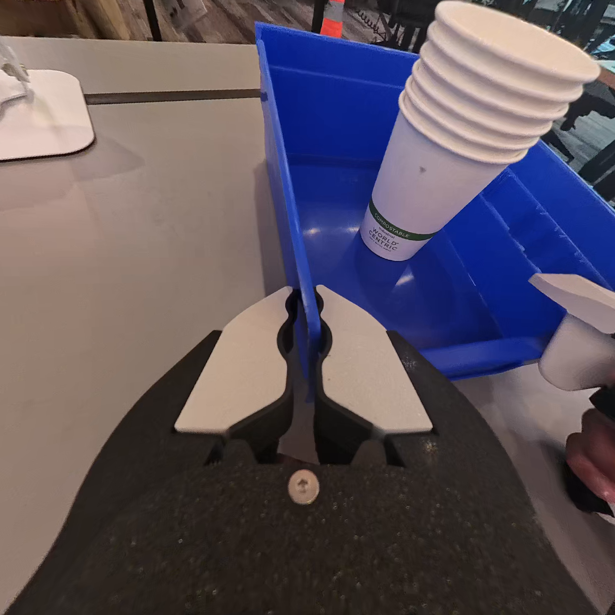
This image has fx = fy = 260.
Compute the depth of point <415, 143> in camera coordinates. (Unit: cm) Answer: 16 centimetres
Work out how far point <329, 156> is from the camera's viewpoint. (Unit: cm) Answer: 31 centimetres
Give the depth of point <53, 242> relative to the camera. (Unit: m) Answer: 0.20 metres
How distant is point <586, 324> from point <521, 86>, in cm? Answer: 13 centimetres
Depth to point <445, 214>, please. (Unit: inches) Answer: 8 inches
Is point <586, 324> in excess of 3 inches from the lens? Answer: Yes
